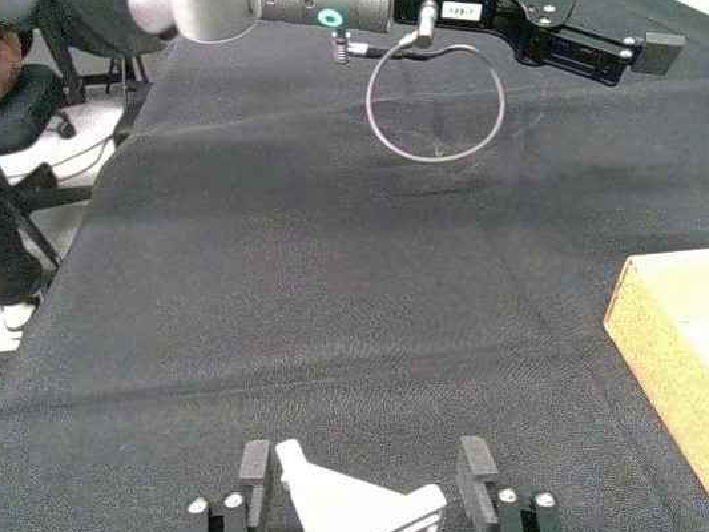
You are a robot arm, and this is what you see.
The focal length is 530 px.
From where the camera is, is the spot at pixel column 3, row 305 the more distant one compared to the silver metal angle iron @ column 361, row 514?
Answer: yes
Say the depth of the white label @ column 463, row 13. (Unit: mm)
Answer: 293 mm
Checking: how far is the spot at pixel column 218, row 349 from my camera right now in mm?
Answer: 246 mm
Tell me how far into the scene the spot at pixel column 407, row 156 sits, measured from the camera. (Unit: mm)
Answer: 364 mm
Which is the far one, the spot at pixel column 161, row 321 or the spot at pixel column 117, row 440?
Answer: the spot at pixel column 161, row 321
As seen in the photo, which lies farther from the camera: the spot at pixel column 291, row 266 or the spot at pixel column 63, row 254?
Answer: the spot at pixel column 63, row 254
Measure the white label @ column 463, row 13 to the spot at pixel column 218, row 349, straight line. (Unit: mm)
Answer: 222 mm
